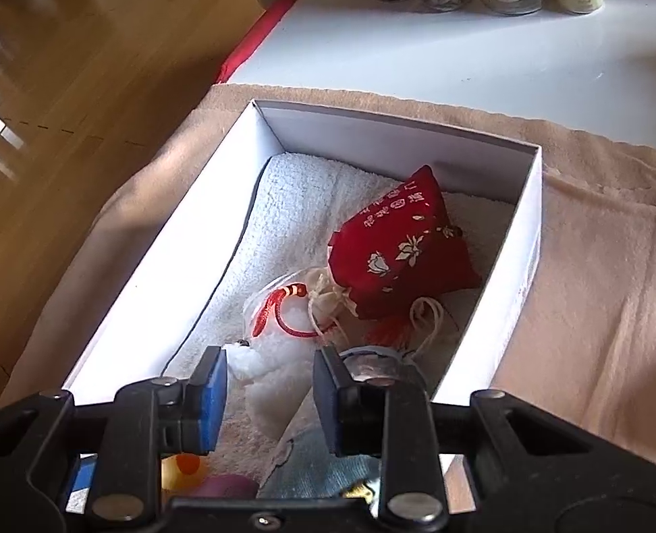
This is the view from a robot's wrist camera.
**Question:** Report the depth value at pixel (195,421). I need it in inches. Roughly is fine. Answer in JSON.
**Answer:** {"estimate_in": 4}

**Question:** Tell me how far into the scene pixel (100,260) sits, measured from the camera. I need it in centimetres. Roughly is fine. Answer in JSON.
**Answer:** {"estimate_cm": 49}

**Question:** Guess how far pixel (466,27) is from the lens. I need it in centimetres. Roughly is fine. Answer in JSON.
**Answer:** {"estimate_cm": 44}

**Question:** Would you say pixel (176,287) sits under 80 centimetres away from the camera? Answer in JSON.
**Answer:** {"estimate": true}

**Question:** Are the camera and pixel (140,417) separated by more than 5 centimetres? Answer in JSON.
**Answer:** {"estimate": true}

